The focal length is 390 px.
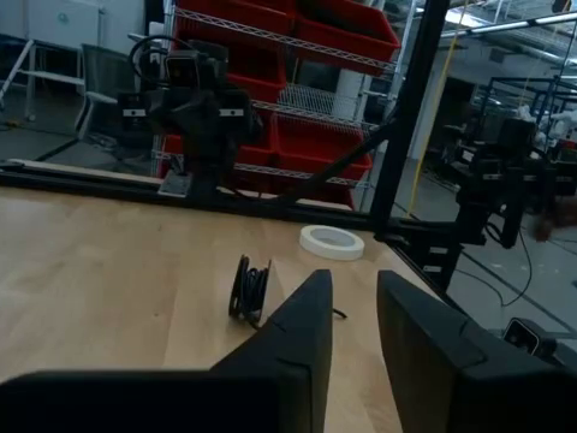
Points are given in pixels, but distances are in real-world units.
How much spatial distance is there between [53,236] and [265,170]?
5.850 feet

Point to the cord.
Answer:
(251, 289)

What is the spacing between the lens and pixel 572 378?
3.4 centimetres

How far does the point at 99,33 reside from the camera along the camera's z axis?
439.6 centimetres

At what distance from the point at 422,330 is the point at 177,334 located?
357 millimetres

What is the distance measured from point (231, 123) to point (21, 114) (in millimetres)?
4437

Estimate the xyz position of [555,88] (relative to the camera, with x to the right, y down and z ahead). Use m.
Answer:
(3.322, -1.593, 4.568)

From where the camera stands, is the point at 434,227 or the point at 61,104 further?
the point at 61,104

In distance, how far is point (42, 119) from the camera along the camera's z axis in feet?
13.685

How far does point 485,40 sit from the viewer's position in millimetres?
4683

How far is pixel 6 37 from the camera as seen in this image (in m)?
4.251

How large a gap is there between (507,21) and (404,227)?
5.078 meters

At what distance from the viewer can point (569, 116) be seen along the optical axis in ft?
14.941

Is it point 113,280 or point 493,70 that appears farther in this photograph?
point 493,70

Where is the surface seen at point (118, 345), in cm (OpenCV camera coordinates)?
(-15.1, 11.5, 35.6)

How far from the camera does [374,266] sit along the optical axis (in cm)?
65.1

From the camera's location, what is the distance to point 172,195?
740 millimetres

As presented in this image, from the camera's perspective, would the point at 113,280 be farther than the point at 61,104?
No
